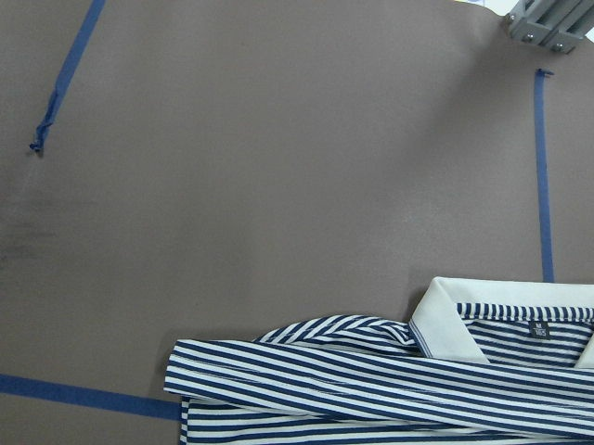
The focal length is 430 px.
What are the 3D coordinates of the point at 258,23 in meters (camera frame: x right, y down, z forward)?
(-0.034, -0.175, 0.375)

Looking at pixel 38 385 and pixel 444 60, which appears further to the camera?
pixel 444 60

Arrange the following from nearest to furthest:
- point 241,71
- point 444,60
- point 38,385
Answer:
point 38,385 → point 241,71 → point 444,60

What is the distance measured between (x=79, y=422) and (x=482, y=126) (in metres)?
0.376

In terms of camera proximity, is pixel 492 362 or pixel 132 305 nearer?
pixel 132 305

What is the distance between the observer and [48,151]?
11.94 inches

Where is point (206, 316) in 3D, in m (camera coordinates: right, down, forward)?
(-0.060, 0.060, 0.284)

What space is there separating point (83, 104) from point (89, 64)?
1.44 inches

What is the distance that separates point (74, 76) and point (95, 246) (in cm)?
13.8

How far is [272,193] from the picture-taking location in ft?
1.059

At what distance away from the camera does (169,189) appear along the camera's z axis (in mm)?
310

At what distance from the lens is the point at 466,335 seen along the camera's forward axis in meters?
0.301

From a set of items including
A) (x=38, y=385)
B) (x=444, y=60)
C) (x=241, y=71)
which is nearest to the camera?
(x=38, y=385)

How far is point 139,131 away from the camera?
1.053ft

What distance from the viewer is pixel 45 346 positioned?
0.262 metres

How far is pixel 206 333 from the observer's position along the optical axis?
0.281 metres

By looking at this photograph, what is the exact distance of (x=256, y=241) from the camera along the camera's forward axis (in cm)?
30.8

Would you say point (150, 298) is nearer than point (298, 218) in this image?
Yes

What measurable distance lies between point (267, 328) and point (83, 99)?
0.217 metres

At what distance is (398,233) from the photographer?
1.080ft

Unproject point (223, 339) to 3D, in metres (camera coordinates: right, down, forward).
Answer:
(-0.048, 0.075, 0.282)

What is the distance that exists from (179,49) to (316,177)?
0.155m

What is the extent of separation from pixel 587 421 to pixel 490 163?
20.4cm
